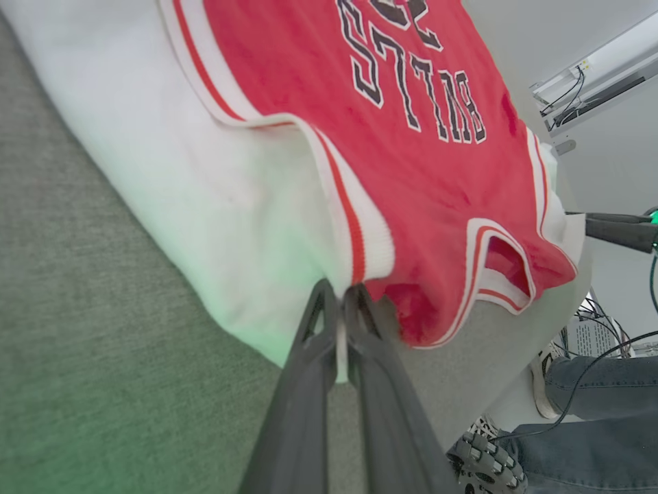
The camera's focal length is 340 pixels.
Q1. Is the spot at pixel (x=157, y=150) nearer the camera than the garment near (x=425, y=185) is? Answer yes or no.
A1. yes

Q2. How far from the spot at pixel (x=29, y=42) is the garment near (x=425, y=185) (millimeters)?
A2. That's roughly 170 mm.

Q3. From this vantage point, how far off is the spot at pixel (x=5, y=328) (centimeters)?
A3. Somewhere near 8.4 cm.

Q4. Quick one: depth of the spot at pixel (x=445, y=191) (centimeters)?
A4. Looks like 20.1 cm.

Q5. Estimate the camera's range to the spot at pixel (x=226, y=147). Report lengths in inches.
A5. Roughly 4.5 in from the viewpoint.

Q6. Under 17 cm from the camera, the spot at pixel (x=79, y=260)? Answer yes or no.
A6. yes

